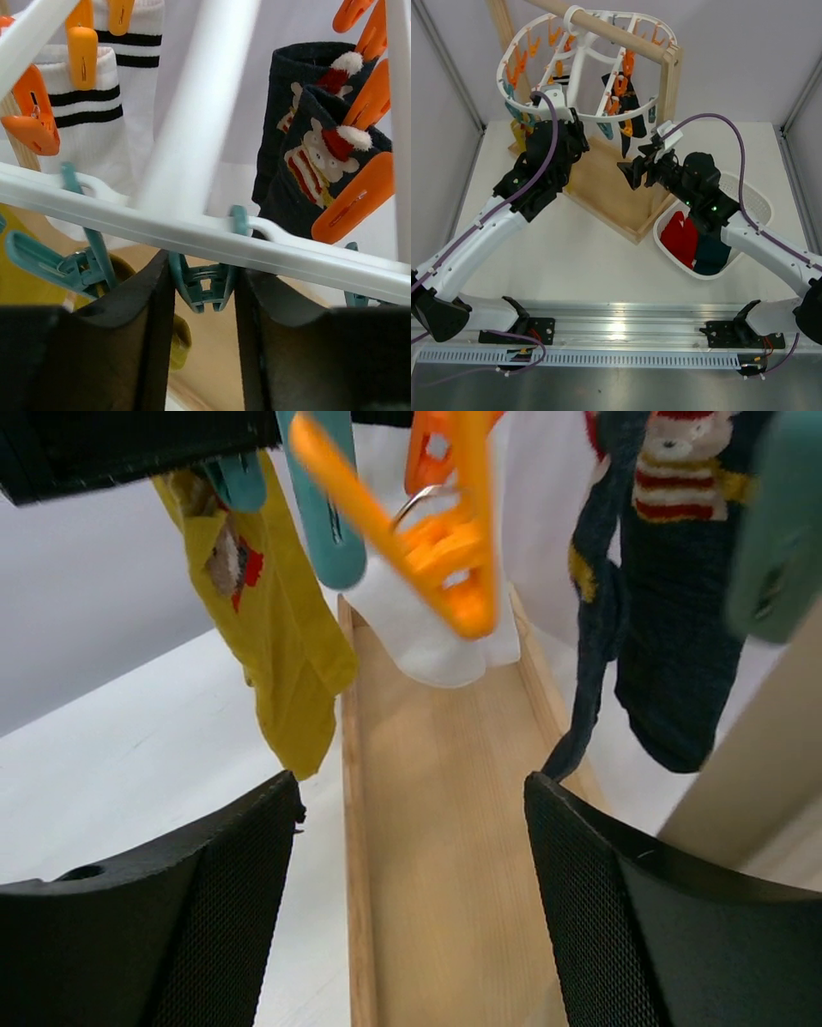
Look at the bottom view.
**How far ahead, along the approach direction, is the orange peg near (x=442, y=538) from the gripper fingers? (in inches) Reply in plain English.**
Ignoring sideways offset, the orange peg near (x=442, y=538) is ahead of the fingertips along the gripper's axis by 0.6 in.

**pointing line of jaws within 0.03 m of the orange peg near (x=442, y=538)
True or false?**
False.

